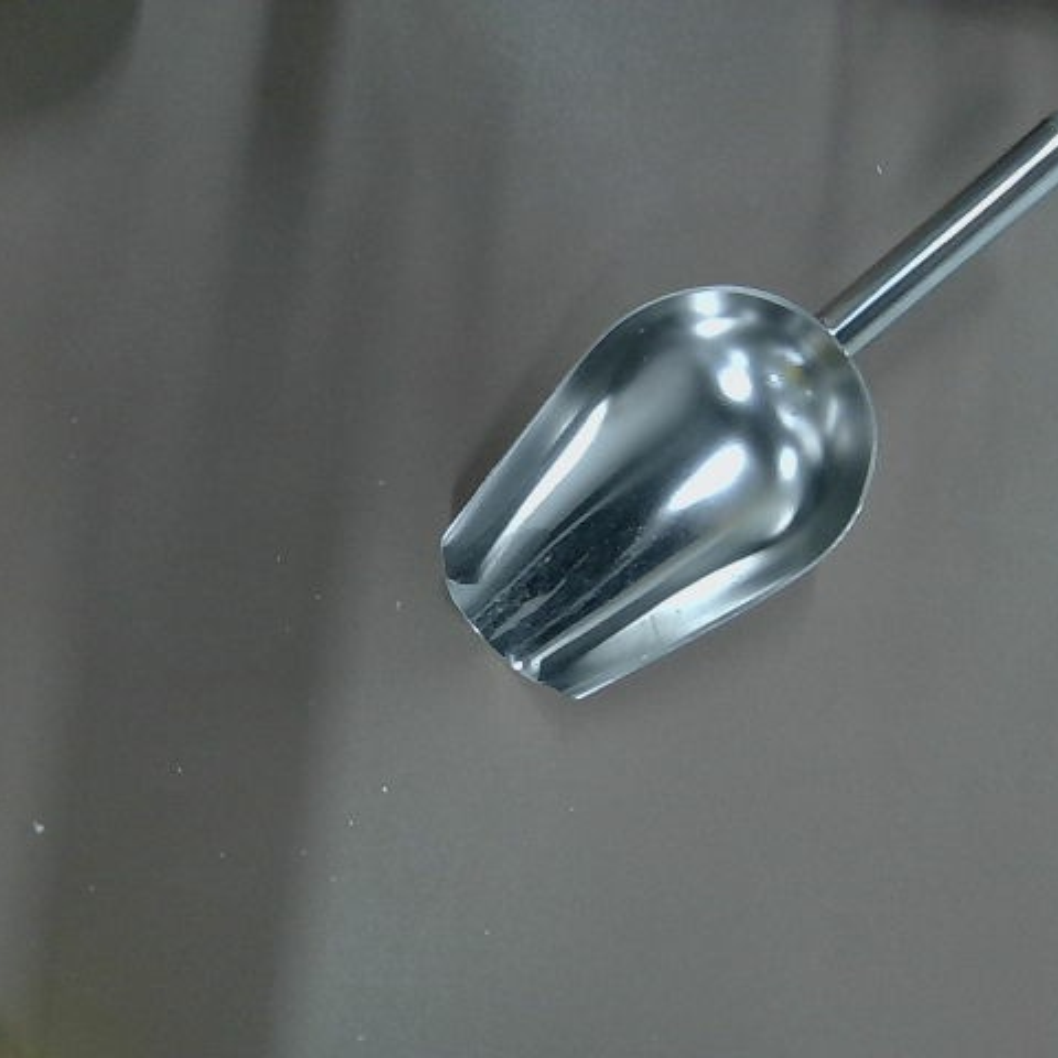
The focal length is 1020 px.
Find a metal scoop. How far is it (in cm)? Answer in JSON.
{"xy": [675, 519], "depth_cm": 32.8}
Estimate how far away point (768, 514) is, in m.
0.33
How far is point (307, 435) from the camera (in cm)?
34.7
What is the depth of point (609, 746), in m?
0.35
